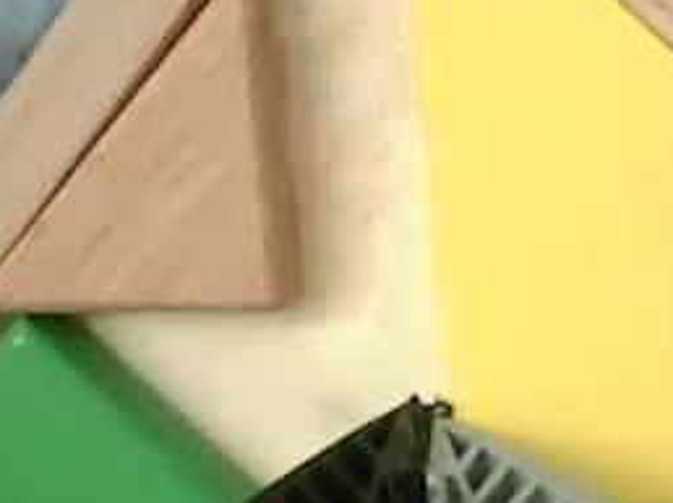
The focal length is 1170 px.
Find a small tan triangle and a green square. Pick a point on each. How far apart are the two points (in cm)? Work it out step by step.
Small tan triangle: pixel (170, 215), depth ≈ 12.1 cm
Green square: pixel (56, 486), depth ≈ 13.1 cm
Difference across the image ≈ 3.3 cm
Depth difference = 13.1 − 12.1 = 1.0 cm
Distance = √(difference across the image² + depth difference²) = √(3.3² + 1.0²) = 3.4 cm
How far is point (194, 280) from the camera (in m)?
0.122
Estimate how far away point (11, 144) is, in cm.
12.1
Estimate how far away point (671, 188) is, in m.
0.115
